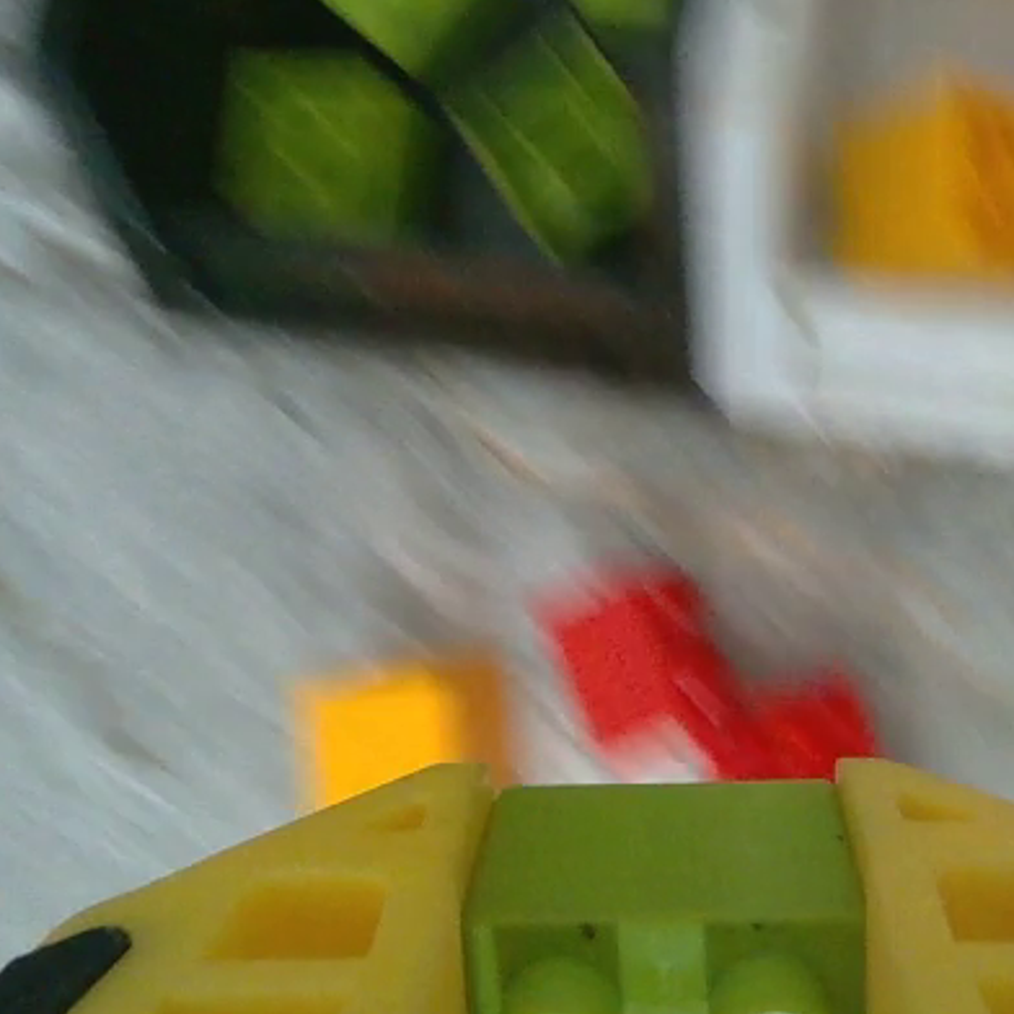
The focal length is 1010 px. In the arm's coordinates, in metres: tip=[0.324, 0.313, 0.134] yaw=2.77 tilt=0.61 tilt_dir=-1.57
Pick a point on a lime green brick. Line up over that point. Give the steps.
Lime green brick: pixel (663, 916)
Spot straight below the gripper: (661, 815)
Offset right in the image ≈ 0.006 m
Offset up in the image ≈ -0.001 m
Image right, in the arm's axes = (cos(yaw), sin(yaw)) = (cos(2.77), sin(2.77)) = (-0.932, 0.363)
Image up, in the arm's axes = (-sin(yaw), cos(yaw)) = (-0.363, -0.932)
Move = offset right × image right + offset up × image up = 0.006 × (-0.932, 0.363) + (-0.001) × (-0.363, -0.932) = (-0.005, 0.003) m
Target = tip + move = (0.324, 0.313) + (-0.005, 0.003) = (0.319, 0.316) m
Length of the move = √((-0.005)² + 0.003²) = 0.006 m
Lined up before moving (within 0.02 m)? 0.006 < 0.02, so yes
